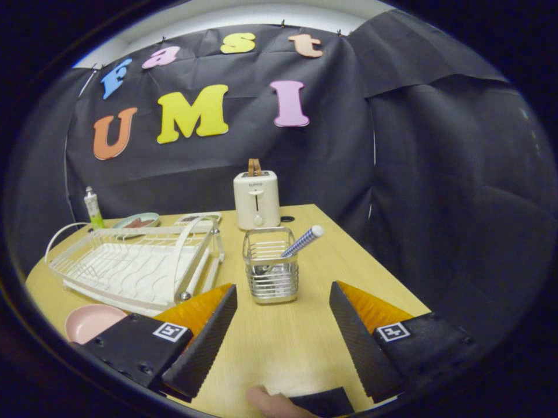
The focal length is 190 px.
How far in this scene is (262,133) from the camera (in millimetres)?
757

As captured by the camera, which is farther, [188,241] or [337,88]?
[337,88]

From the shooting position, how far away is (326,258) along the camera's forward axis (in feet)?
1.174

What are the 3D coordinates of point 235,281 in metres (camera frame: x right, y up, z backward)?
(-0.077, -0.144, -0.296)

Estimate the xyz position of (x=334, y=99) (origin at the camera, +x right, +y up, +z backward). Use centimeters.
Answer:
(26.6, 62.4, -74.1)

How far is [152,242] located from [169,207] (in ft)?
1.223

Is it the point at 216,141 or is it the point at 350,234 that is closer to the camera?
the point at 216,141

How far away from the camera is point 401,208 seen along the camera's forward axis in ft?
2.229

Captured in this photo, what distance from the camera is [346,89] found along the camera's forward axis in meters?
0.722

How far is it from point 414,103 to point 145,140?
1193 millimetres

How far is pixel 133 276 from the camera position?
0.863ft

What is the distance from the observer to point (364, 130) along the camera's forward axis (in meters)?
0.787

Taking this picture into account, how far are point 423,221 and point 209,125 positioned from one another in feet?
3.283

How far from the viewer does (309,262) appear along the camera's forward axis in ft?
1.164

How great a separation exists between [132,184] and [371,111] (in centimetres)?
125.4

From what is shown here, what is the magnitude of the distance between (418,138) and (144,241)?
104.4cm

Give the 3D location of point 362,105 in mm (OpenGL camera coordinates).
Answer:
(426, 622, -752)

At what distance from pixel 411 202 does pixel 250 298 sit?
716 millimetres

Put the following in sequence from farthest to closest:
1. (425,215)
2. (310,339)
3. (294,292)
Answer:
(425,215)
(294,292)
(310,339)

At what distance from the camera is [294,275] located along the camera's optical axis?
23.2cm

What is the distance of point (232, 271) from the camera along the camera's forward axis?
0.328 metres

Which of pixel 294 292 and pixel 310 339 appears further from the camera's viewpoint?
pixel 294 292

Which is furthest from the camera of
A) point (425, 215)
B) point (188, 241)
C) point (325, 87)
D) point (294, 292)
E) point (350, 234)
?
point (350, 234)
